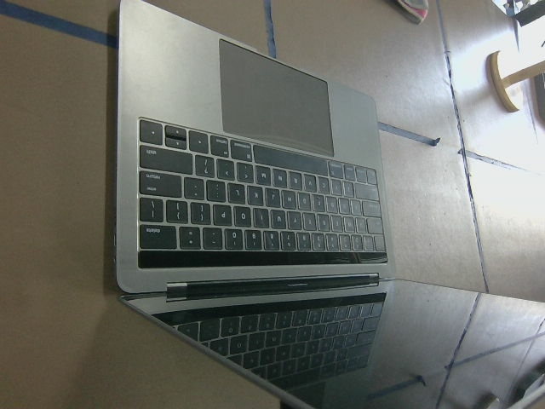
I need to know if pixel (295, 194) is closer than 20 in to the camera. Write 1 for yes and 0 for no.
1
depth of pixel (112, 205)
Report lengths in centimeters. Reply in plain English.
The camera sees pixel (112, 205) at a depth of 26.5 cm.
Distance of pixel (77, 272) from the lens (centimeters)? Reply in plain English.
Looking through the camera, pixel (77, 272) is about 24.4 cm away.
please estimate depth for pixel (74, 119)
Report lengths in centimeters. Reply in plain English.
From where the picture was taken, pixel (74, 119) is about 25.9 cm away.
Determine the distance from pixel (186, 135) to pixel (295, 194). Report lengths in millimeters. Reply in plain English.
The actual distance between pixel (186, 135) and pixel (295, 194) is close to 114 mm.
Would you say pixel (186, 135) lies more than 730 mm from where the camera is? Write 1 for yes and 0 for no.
0
